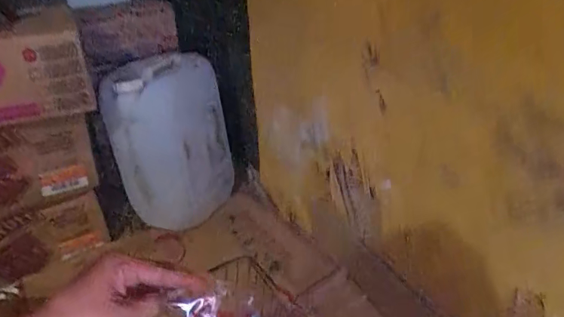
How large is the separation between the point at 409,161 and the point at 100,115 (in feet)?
2.545

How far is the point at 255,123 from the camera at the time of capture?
129.3 cm

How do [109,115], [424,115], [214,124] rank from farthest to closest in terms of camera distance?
1. [214,124]
2. [109,115]
3. [424,115]

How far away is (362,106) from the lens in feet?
2.883

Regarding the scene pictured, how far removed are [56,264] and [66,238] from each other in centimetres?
8.0

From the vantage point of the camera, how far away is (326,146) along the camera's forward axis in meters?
1.133

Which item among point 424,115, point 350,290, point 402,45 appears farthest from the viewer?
point 350,290

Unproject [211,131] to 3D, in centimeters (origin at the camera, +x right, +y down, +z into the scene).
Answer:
(-20.3, -7.7, 131.3)

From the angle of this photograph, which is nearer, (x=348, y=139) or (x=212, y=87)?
(x=348, y=139)

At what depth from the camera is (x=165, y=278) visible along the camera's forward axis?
1.232 feet

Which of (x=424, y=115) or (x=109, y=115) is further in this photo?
(x=109, y=115)

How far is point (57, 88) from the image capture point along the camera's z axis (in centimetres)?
96.4

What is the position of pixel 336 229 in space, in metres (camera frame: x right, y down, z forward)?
(0.135, 0.174, 1.121)

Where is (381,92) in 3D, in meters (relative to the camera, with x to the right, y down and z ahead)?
(0.174, -0.116, 0.797)

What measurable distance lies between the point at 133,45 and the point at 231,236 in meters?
0.641

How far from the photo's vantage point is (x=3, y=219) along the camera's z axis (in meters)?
1.088

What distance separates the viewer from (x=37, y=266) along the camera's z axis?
3.869 feet

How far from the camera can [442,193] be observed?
1.081 metres

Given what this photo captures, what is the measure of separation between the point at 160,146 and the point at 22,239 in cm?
42.5

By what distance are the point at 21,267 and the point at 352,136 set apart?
2.903ft

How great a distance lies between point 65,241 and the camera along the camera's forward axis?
3.979 feet

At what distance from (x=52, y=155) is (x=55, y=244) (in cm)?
28.1

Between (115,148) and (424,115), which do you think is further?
(115,148)
